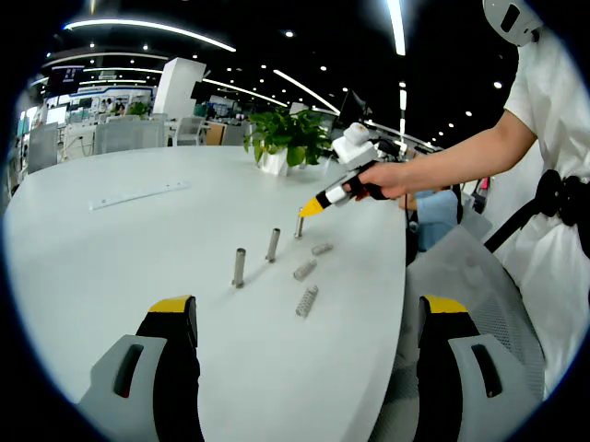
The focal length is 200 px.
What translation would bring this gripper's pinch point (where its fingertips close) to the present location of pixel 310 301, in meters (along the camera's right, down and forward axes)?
(0.005, 0.055, 0.128)

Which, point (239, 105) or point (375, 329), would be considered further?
point (239, 105)

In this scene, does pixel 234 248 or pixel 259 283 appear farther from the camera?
pixel 234 248

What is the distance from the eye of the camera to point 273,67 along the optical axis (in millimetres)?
4188

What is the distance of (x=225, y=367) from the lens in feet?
0.437

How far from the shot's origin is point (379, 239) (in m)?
0.503

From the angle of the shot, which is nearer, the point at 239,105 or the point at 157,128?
the point at 157,128

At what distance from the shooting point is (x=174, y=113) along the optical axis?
394.0cm

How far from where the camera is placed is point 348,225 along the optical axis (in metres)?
0.534

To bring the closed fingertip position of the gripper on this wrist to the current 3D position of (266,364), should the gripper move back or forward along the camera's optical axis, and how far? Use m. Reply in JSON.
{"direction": "forward", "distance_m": 0.036}

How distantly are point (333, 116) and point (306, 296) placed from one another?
6.348 metres

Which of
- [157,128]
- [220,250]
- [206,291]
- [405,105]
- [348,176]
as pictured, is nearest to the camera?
[206,291]

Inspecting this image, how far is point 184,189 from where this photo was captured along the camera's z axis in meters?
0.440

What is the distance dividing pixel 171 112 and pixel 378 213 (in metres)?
5.695

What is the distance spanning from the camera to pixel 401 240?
1.770 ft

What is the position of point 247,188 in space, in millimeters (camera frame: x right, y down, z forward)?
(-171, -85, 572)

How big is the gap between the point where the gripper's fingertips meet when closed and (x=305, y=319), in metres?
0.126

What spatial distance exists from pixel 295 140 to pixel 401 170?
495 mm

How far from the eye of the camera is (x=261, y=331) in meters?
0.188

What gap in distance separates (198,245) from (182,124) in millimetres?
2938

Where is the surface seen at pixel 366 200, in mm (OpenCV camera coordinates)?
(284, -74, 861)

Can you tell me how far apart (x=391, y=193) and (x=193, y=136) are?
3.129 metres

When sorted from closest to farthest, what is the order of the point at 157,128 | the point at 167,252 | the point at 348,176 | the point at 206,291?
the point at 206,291, the point at 167,252, the point at 348,176, the point at 157,128

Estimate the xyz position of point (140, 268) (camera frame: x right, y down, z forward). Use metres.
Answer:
(-0.224, 0.071, 0.191)

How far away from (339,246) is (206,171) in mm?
505

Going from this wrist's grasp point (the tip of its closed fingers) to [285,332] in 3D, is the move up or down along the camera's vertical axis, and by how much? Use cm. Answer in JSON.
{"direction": "down", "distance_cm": 7.5}

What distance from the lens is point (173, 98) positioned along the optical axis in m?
3.662
